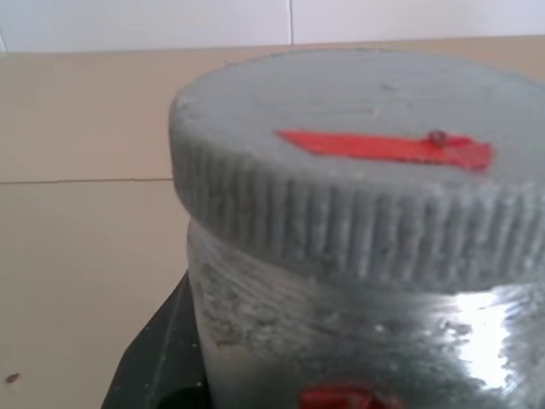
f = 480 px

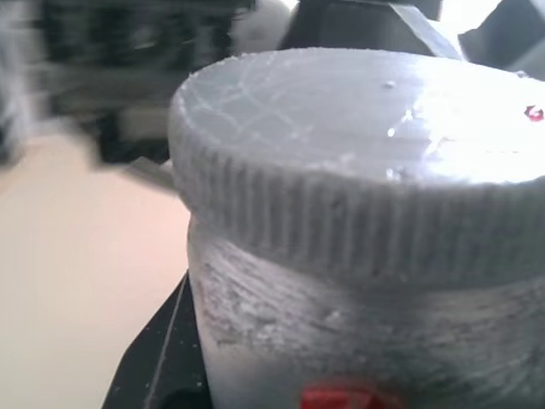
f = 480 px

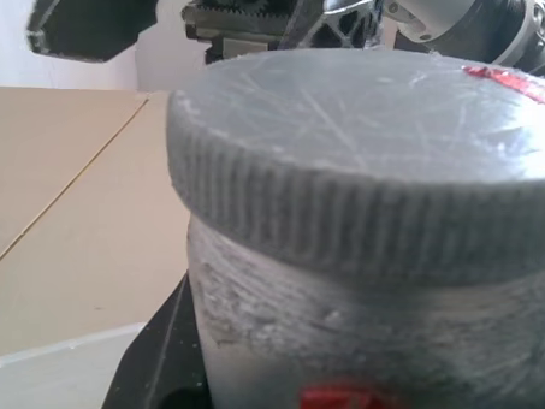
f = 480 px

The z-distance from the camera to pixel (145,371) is 62 millimeters.
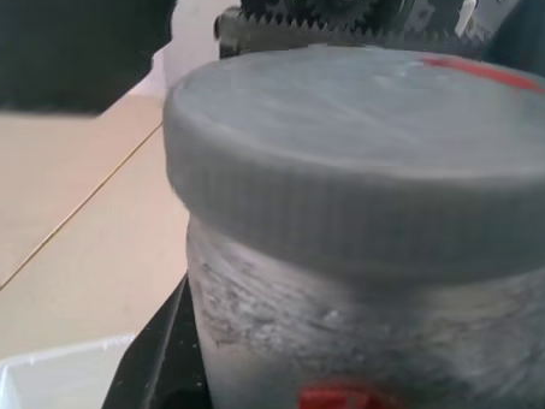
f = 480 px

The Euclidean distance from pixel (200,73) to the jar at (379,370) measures 48 millimeters.
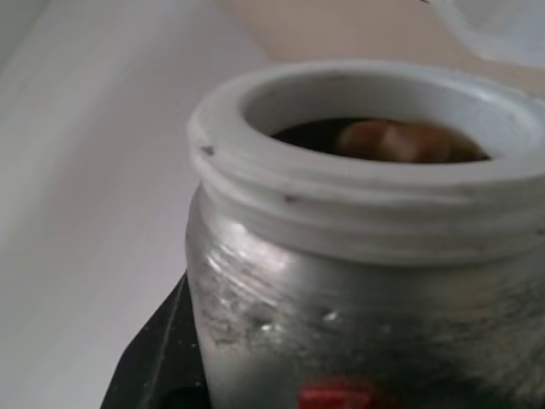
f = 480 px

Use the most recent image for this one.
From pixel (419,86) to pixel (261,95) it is 21 millimeters.
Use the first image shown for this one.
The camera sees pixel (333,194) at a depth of 50 millimeters.
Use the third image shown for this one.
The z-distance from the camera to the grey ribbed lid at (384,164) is 52 millimeters.
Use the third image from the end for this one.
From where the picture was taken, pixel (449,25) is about 261 millimeters away.
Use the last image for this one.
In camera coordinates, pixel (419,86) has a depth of 64 millimeters.
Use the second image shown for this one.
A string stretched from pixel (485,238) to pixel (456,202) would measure 6 millimeters.
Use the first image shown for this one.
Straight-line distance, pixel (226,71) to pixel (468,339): 47 millimeters.
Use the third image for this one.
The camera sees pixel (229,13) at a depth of 160 millimeters.
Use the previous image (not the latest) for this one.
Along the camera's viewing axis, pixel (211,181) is 57 millimeters out.
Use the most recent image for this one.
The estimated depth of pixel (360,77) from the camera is 65 millimeters.
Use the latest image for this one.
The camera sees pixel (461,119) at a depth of 63 millimeters.
